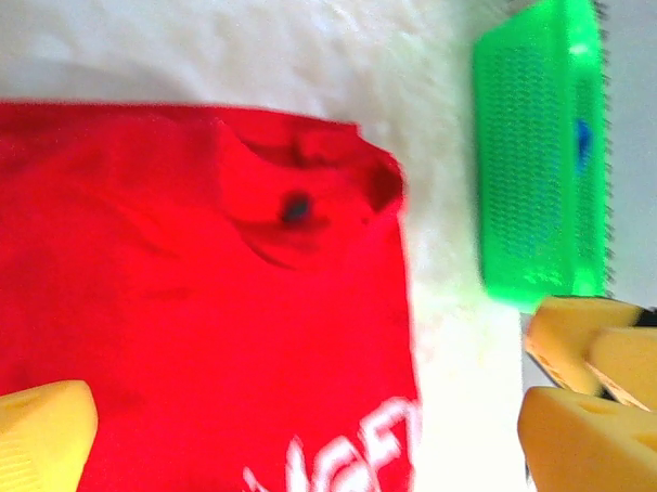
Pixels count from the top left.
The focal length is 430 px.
**Question:** Horizontally in the photo, is the path from the green basket at (538, 63) to the red cloth at (197, 262) to the right or to the left?
[1] left [2] right
**Answer:** 1

**Question:** The green basket at (538, 63) stays put; to reach it, must the red cloth at (197, 262) move farther from the camera or closer to it?
[1] closer [2] farther
**Answer:** 2

**Question:** The red cloth at (197, 262) doesn't move. Which direction in the frame, up or down, does the green basket at (538, 63) have to travel to reach it?
[1] down [2] up
**Answer:** 1

